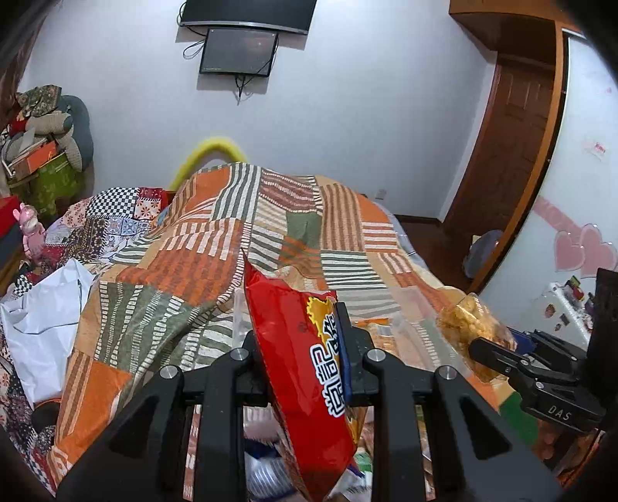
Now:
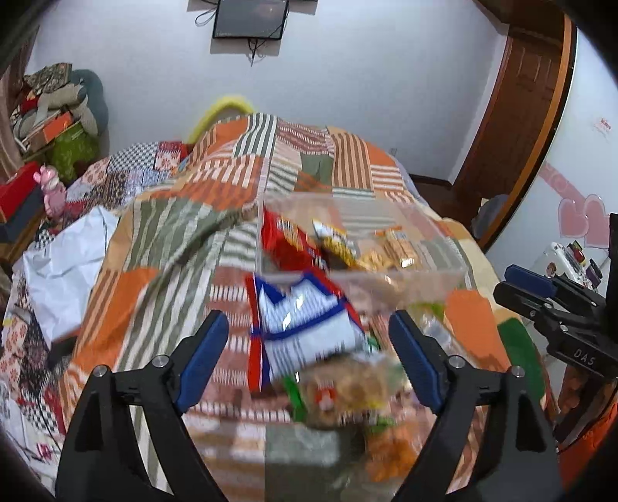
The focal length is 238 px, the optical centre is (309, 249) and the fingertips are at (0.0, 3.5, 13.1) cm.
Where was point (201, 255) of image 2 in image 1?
[174, 358]
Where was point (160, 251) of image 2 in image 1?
[128, 352]
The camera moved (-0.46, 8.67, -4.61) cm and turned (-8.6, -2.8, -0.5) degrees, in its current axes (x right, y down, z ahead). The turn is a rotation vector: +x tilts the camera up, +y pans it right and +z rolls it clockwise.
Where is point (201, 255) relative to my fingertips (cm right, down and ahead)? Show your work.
In image 1: (174, 358)
Lens distortion: too large to triangulate
Depth ≈ 30.1 cm
Right of the camera ≈ -14.9 cm
Down from the camera ≈ 0.8 cm
Offset = (right, down, depth) − fingertips = (-14.9, 0.8, 30.1) − (0.0, 3.5, 13.1) = (-14.9, -2.7, 17.0) cm
If I closed now, would that point be between the fingertips? no
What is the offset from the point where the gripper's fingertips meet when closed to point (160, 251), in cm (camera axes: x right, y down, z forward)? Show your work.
In image 1: (128, 352)
Lens distortion: too large to triangulate
Depth ≈ 27.3 cm
Right of the camera ≈ -20.1 cm
Down from the camera ≈ 0.3 cm
Offset = (right, down, depth) − fingertips = (-20.1, 0.3, 27.3) − (0.0, 3.5, 13.1) = (-20.1, -3.2, 14.2) cm
If I closed now, would that point be between the fingertips? no
